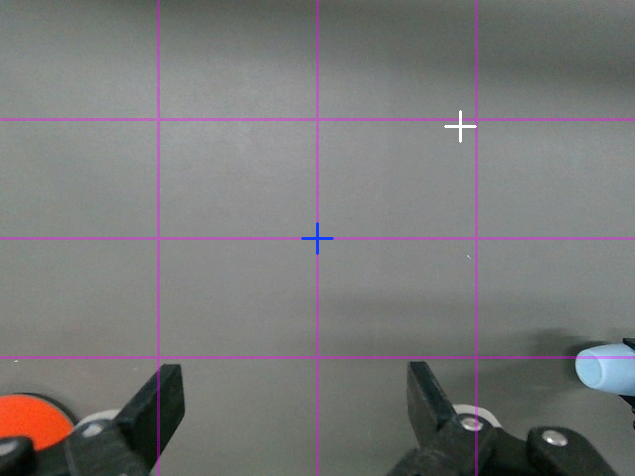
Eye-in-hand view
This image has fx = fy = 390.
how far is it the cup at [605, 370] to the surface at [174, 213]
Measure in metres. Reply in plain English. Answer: The distance of the cup at [605, 370] from the surface at [174, 213] is about 0.666m.
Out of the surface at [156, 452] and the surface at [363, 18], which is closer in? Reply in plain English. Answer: When the surface at [156, 452] and the surface at [363, 18] are compared by distance to the camera, the closer is the surface at [156, 452].
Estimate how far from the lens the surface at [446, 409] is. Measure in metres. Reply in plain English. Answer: The surface at [446, 409] appears at a camera distance of 0.117m.
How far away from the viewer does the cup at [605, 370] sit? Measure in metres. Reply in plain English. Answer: The z-distance from the camera to the cup at [605, 370] is 0.544m.
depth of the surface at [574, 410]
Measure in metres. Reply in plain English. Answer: The estimated depth of the surface at [574, 410] from the camera is 0.622m.
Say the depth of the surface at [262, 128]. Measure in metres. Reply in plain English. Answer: The distance from the camera to the surface at [262, 128] is 0.561m.
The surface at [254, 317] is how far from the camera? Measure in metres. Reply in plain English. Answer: The surface at [254, 317] lies at roughly 0.594m from the camera.
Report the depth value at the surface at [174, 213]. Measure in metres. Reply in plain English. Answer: The distance from the camera to the surface at [174, 213] comes out to 0.573m.
